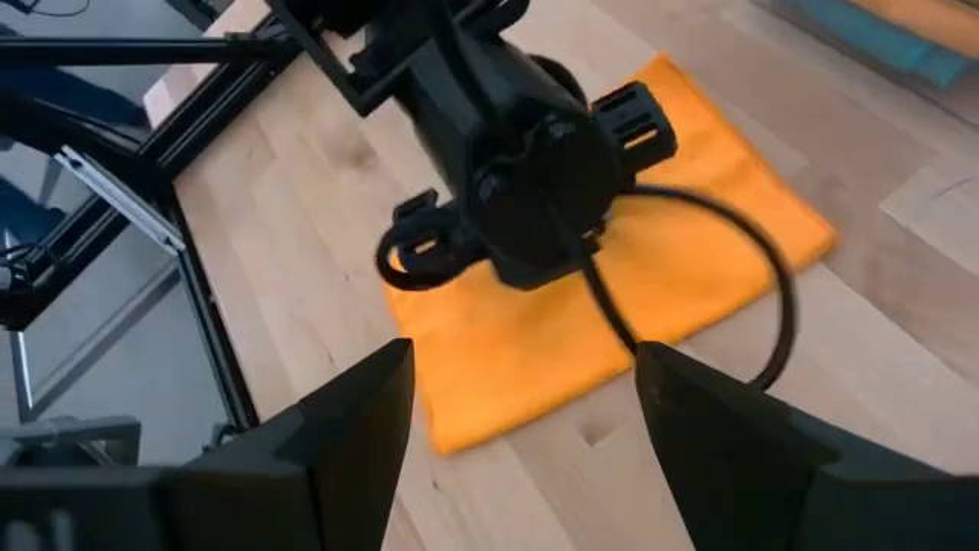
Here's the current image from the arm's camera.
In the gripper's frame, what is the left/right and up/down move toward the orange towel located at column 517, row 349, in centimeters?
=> 0.8 right, 12.1 down
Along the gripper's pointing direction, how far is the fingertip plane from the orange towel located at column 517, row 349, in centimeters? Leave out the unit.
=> 22.4
